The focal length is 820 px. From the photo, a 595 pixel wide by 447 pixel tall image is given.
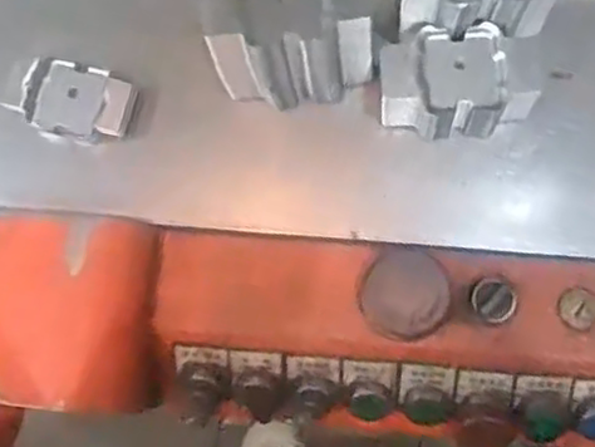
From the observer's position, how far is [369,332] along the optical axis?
22.44 inches

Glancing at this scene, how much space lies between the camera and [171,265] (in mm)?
582

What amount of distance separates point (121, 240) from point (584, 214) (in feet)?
1.046

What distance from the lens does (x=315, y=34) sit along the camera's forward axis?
0.493 m

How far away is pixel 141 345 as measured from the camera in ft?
1.891

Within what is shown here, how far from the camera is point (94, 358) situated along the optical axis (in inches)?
21.81

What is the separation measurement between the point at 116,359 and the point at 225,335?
0.075 meters

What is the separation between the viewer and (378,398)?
583 millimetres

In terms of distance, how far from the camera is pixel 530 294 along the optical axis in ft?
1.848

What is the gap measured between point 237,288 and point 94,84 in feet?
0.589

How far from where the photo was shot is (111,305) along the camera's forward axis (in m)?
0.557

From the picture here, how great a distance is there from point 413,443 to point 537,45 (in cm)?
90.5

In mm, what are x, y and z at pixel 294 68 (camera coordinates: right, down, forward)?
(-2, -100, 527)

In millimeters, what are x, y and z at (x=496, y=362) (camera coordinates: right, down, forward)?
(136, 95, 565)

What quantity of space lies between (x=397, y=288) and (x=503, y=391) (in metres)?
0.110

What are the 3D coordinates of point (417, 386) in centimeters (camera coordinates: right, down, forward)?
(8.4, 11.3, 57.9)

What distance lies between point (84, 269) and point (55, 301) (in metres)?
0.027

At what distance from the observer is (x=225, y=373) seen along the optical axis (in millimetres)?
584
